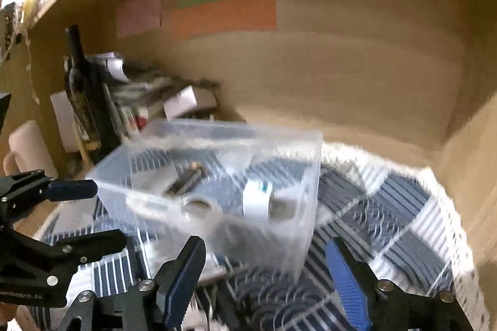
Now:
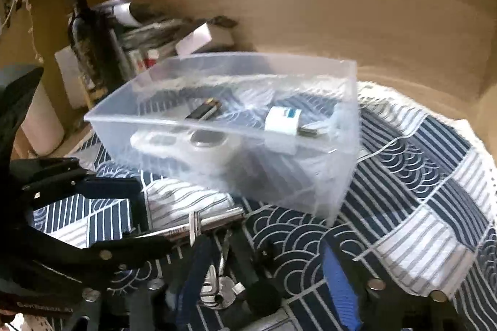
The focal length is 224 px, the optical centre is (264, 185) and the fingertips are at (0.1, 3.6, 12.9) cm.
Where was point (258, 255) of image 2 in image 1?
[239, 306]
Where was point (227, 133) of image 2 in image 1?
[212, 204]
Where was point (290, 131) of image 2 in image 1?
[264, 203]
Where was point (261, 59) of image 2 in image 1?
[241, 129]
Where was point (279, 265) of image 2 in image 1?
[256, 313]
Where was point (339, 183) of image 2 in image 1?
[303, 244]
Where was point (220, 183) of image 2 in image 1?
[206, 245]
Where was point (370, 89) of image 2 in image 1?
[338, 151]
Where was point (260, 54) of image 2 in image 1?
[240, 124]
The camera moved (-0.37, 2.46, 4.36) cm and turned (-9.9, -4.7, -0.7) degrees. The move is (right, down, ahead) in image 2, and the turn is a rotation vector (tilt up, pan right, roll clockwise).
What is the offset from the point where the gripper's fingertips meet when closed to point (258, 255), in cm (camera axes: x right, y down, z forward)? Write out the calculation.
Match in image 1: (239, 306)
Lens distortion: too large to triangulate
Estimated depth ~ 13.8 cm
Right of the camera = (x - centre x) * depth / focal length = (258 - 264) * 13.8 / 224 = -0.4 cm
Down from the camera = (y - centre y) * depth / focal length = (255 - 185) * 13.8 / 224 = 4.3 cm
From the fingertips = (right, down, depth) - fingertips = (-0.4, 4.3, 13.8) - (0.1, 3.6, 12.9) = (-0.5, 0.7, 0.9) cm
Would closing now pinch that exact spot? maybe
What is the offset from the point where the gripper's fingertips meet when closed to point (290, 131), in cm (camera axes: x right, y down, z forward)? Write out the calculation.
Match in image 1: (264, 203)
Lens distortion: small
With the camera's turn undone = (264, 203) rotated by (9.9, 4.7, 0.7) degrees = (282, 164)
Disparity in y = 164 - 131 = 33 px
Pixels from centre = 164 - 185 = -21 px
Depth = (focal length * move down - pixels from centre * move ahead) / disparity = (224 * 2.46 - (-21) * 4.36) / 33 = (551.04 - (-91.56)) / 33 = 642.6 / 33 = 19.5 cm
Right of the camera = (x - centre x) * depth / focal length = (290 - 264) * 19.5 / 224 = 2.3 cm
Down from the camera = (y - centre y) * depth / focal length = (131 - 185) * 19.5 / 224 = -4.7 cm
From the fingertips = (right, down, depth) - fingertips = (2.3, -4.7, 19.5) - (0.1, 3.6, 12.9) = (2.2, -8.3, 6.6) cm
Would closing now pinch that exact spot? no
